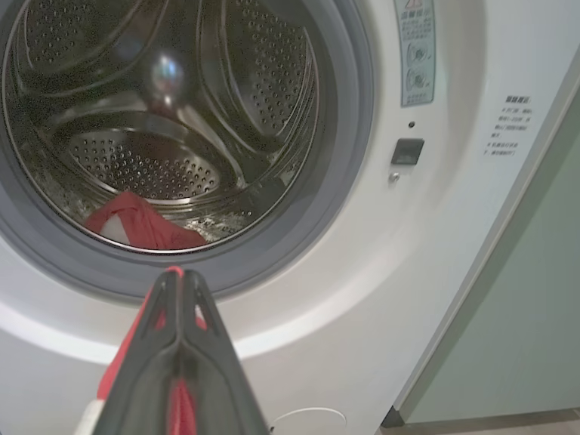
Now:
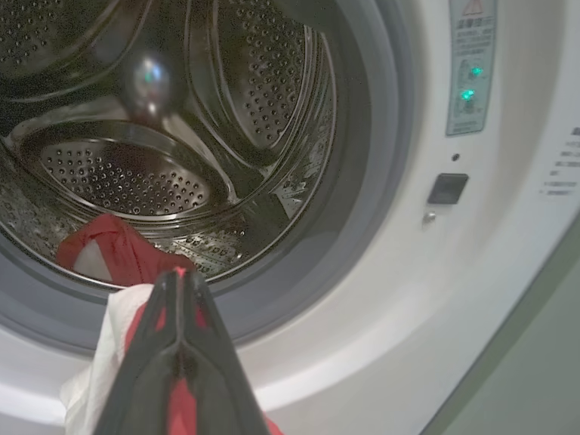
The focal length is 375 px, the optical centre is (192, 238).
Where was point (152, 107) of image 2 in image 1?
[168, 99]
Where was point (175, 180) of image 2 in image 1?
[189, 166]
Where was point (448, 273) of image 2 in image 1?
[414, 226]
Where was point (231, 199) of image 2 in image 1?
[240, 184]
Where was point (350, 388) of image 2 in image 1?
[336, 334]
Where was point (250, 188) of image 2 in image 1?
[257, 173]
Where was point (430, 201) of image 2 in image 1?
[393, 162]
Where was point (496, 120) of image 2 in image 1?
[443, 93]
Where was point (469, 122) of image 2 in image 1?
[420, 95]
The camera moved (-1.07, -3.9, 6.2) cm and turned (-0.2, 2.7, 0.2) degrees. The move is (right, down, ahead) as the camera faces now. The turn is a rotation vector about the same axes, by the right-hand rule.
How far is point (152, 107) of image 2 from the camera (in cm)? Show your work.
In image 1: (168, 99)
Lens distortion: small
Corrected for the turn = (168, 99) rotated by (0.2, -2.7, -0.2) degrees = (150, 97)
Shift in y = 97 - 107 = -10 px
Pixels from centre = 97 - 238 = -141 px
Depth = (focal length * move down - pixels from centre * move ahead) / shift = (375 * (-3.9) - (-141) * 6.2) / (-10) = (-1462.5 - (-874.2)) / (-10) = -588.3 / (-10) = 58.8 cm
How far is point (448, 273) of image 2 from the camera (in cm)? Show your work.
In image 1: (414, 226)
Lens distortion: small
Corrected for the turn = (414, 226) rotated by (0.2, -2.7, -0.2) degrees = (391, 224)
Shift in x = 391 - 448 = -57 px
Pixels from centre = 391 - 192 = 199 px
Depth = (focal length * move right - pixels from centre * move ahead) / shift = (375 * (-1.07) - 199 * 6.2) / (-57) = (-401.25 - 1233.8) / (-57) = -1635.05 / (-57) = 28.7 cm
